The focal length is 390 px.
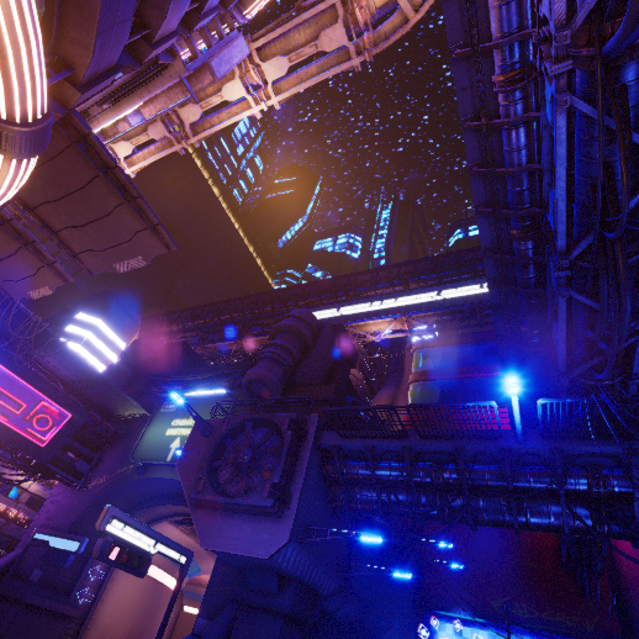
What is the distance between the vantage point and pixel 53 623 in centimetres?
2298

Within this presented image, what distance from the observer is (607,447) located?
13009 millimetres

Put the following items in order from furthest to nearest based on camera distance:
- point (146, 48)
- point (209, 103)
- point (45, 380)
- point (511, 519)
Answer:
point (45, 380) → point (209, 103) → point (511, 519) → point (146, 48)

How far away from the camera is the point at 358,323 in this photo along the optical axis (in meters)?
50.7

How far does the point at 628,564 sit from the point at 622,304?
2856 cm

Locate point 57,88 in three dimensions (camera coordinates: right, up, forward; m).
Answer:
(-5.08, 4.43, 7.56)

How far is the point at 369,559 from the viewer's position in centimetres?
2333

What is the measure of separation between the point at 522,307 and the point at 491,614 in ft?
75.1

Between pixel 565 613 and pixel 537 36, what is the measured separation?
104ft

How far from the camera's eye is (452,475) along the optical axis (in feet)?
49.7

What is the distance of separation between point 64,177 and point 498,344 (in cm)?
1863

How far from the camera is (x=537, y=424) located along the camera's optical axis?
72.3 ft

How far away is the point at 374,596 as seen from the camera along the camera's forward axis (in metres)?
22.0

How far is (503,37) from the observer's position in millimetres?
10892

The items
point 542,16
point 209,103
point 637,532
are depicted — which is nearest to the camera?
point 542,16

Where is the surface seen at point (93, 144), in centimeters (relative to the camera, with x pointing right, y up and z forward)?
(-550, 418, 945)

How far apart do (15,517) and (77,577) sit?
78.4 ft

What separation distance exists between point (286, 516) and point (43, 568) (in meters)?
21.0

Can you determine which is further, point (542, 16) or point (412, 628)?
point (412, 628)

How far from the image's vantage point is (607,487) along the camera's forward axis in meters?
13.2

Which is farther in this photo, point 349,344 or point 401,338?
point 401,338

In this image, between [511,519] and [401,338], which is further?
[401,338]

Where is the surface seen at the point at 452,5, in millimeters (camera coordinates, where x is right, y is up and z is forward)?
(3432, 8226, 11304)
